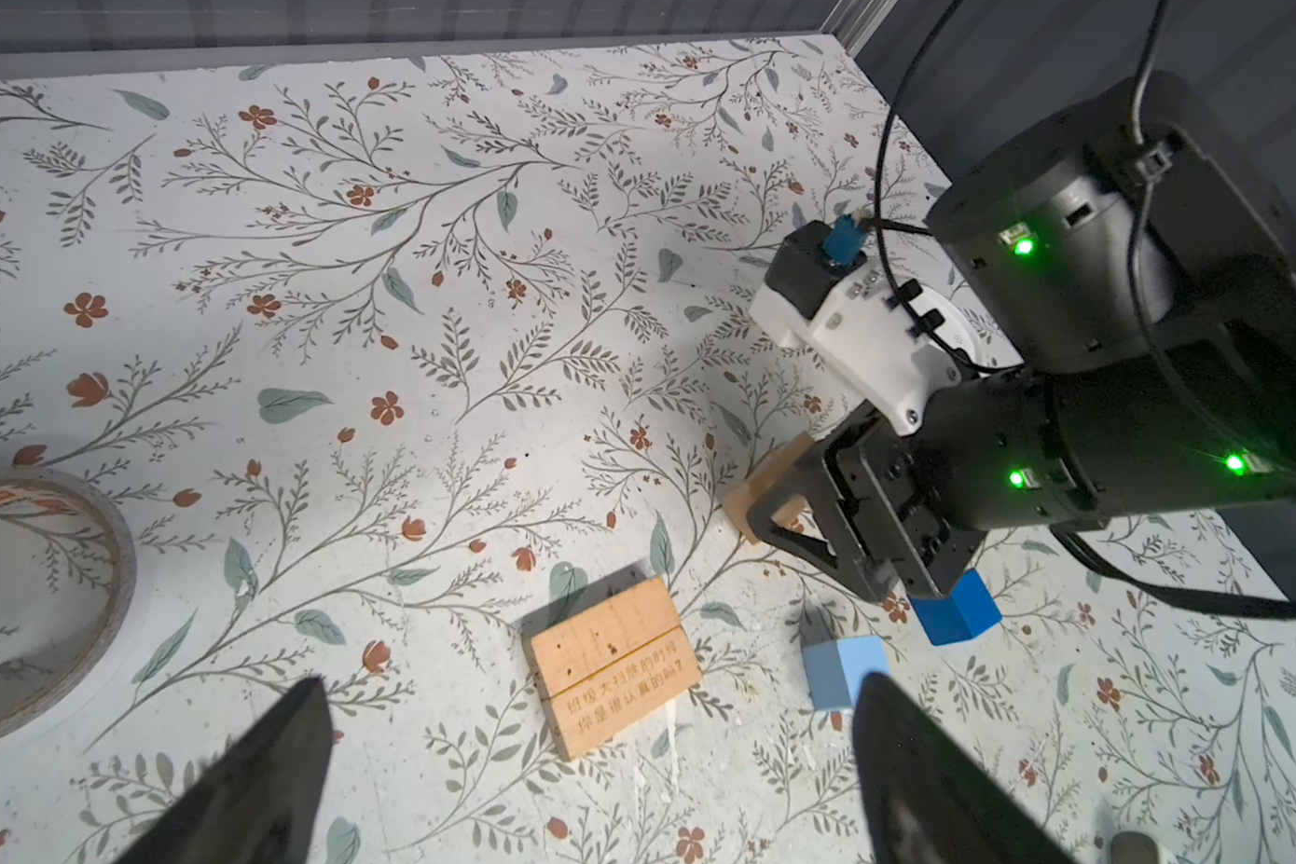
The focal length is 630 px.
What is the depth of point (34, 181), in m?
0.316
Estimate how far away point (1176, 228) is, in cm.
17.2
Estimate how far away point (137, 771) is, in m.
0.228
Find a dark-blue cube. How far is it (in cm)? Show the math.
Location: (954, 618)
Edge pixels: (923, 627), (990, 595)
Size in the image = √((990 − 923)² + (627 − 595)²) = 74 px
Actual size ≈ 4.1 cm
Distance from the camera = focal length × actual size ÷ size in the image = 630 × 4.1 ÷ 74 = 34.9 cm
